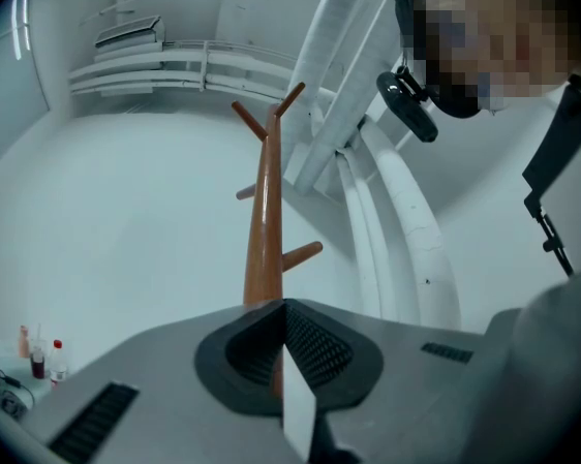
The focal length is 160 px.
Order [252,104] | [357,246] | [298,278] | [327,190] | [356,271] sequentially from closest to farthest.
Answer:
[357,246] < [298,278] < [356,271] < [327,190] < [252,104]

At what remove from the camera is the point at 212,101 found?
124.3cm

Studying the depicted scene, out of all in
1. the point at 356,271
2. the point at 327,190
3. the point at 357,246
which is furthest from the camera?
the point at 327,190

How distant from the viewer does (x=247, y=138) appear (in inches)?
42.88

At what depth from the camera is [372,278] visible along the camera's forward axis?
0.41 meters

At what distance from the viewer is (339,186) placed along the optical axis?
1.01m

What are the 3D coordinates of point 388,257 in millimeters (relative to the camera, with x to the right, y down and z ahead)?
(278, 76, 405)

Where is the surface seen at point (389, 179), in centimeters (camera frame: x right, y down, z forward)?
(29.3, -15.2, 40.5)

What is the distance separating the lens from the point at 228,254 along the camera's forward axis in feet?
2.10

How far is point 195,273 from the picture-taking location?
552 millimetres

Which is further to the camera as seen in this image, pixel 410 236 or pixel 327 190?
pixel 327 190

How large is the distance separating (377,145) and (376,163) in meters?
0.07

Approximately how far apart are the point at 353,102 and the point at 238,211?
71.2 centimetres

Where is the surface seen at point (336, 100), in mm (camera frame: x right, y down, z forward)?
(200, -546, 516)

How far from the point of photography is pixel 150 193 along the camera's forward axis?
0.61 metres

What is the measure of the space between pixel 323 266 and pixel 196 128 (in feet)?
4.46

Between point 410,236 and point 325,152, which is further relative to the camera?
point 325,152

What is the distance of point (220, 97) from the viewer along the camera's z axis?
133.8 cm

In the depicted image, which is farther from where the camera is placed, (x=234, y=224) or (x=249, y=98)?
(x=249, y=98)

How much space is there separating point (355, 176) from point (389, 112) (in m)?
0.38

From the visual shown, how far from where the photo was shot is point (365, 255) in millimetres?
462

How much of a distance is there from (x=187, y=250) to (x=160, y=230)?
164 millimetres

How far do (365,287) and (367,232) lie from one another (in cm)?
17.4
